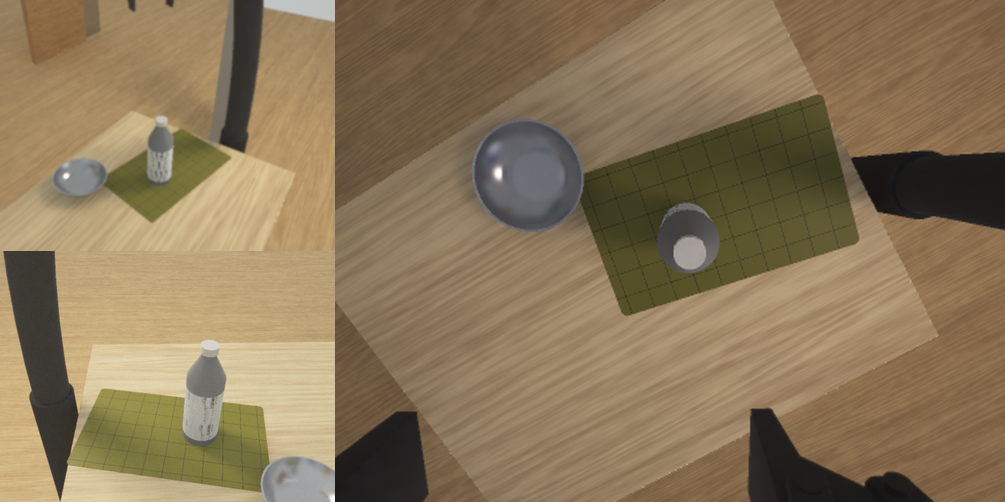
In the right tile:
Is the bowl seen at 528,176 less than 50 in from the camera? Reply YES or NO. YES
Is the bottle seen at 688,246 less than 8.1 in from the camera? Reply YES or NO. NO
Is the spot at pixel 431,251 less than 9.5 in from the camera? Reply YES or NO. NO
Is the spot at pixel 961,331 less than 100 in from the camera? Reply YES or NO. YES
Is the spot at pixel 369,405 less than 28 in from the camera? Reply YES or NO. NO
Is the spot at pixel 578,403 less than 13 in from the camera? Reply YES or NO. NO
